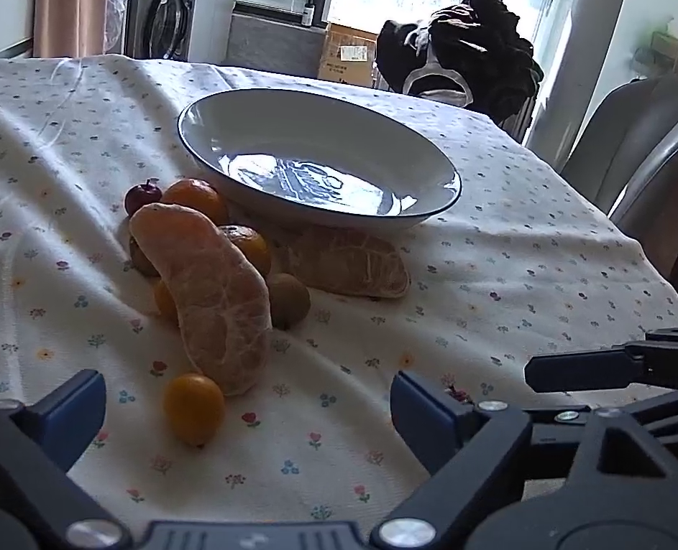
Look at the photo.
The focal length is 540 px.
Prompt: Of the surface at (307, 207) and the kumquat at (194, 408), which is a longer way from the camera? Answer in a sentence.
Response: In this photo, of the surface at (307, 207) and the kumquat at (194, 408), the more distant one is the surface at (307, 207).

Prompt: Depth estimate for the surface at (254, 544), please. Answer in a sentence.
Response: The range from the camera to the surface at (254, 544) is 0.06 m.

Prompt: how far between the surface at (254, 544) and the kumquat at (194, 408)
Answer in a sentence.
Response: The real-world distance between the surface at (254, 544) and the kumquat at (194, 408) is approximately 0.14 m.

